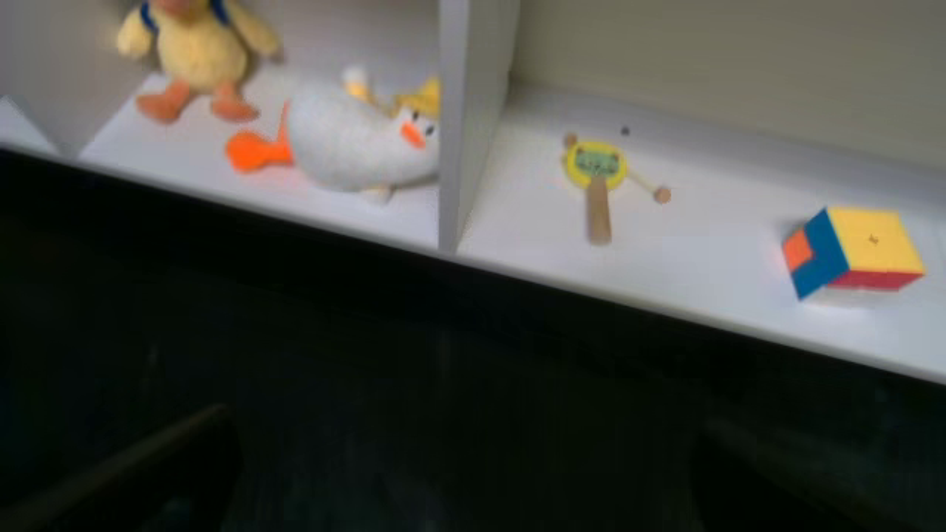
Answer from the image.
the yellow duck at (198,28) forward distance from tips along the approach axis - 339 millimeters
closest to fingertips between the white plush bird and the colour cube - the white plush bird
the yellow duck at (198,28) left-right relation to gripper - left
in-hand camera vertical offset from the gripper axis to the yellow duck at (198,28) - up by 62 millimeters
